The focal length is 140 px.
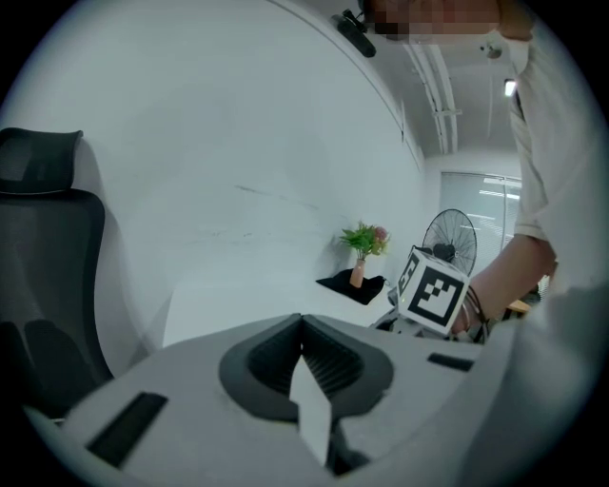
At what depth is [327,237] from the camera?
2.087 ft

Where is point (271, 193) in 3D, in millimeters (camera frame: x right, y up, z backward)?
(-106, 160, -438)

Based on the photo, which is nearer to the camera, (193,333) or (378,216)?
(193,333)

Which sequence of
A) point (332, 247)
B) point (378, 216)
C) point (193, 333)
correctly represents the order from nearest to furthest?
point (193, 333)
point (332, 247)
point (378, 216)

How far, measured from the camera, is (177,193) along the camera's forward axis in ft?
0.911

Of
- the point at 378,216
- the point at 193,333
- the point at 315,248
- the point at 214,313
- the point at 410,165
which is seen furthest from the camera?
the point at 410,165

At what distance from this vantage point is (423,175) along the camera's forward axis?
204.1 centimetres

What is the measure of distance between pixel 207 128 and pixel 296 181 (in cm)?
32.0

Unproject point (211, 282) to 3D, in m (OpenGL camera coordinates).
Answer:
(-0.274, -0.116, -0.371)

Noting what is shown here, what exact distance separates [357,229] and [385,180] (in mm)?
531

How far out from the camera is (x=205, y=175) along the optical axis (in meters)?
0.311

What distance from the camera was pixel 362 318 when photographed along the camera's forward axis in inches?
14.88

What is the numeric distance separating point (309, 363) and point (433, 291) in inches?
5.29

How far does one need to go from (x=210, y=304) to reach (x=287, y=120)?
62.2 centimetres

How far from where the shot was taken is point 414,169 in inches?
59.08

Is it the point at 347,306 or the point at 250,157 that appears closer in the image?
the point at 250,157

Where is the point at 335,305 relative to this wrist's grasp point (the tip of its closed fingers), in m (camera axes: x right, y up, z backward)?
(0.090, -0.147, -0.325)

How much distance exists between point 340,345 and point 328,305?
397mm

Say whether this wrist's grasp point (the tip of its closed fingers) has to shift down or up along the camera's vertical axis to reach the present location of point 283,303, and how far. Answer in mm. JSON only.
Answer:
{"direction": "down", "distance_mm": 121}

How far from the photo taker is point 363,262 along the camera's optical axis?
649 millimetres

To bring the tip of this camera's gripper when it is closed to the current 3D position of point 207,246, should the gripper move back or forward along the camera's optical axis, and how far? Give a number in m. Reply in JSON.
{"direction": "forward", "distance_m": 0.241}

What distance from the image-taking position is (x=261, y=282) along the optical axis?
0.473 metres

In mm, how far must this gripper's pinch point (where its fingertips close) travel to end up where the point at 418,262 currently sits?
123

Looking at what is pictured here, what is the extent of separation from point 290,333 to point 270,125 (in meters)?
0.545

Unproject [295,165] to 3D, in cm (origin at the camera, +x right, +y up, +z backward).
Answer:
(-3.4, 27.5, -47.0)

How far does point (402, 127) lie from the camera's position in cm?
112.5

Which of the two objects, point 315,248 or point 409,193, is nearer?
point 315,248
